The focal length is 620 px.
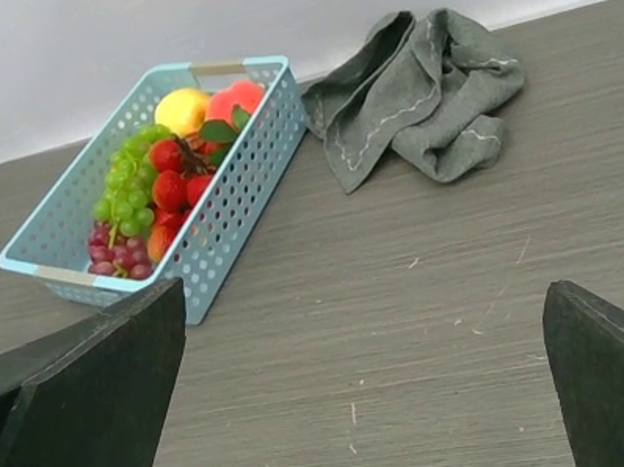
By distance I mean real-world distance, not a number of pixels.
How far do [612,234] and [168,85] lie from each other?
521 mm

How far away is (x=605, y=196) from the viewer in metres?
0.483

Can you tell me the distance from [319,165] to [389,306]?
204 mm

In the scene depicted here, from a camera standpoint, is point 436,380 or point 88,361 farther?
point 436,380

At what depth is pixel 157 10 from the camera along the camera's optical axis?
74.0 cm

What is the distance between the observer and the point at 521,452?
39.1 cm

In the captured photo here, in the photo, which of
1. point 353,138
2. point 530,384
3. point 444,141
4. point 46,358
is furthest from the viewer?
point 353,138

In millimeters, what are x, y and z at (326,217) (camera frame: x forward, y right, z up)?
(595, 15, 16)

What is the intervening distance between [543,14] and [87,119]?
0.618 metres

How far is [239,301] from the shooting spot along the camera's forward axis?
1.882ft

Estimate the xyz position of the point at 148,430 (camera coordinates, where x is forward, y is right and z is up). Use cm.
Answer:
(13.0, -3.3, -4.0)

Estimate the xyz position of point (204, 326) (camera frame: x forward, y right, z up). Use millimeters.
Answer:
(571, -96, -84)

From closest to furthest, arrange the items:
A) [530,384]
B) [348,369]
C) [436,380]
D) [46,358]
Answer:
[46,358]
[530,384]
[436,380]
[348,369]

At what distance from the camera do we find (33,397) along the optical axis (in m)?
0.088

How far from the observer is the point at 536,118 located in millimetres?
566

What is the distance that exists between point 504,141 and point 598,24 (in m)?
0.187

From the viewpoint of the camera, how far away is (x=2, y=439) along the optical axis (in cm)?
8.1

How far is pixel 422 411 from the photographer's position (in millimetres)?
437

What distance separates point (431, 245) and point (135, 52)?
1.579ft

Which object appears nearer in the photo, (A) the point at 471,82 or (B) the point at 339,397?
(B) the point at 339,397

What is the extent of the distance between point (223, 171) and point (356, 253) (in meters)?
0.141

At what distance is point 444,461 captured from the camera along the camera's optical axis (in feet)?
1.341

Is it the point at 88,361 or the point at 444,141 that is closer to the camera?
the point at 88,361
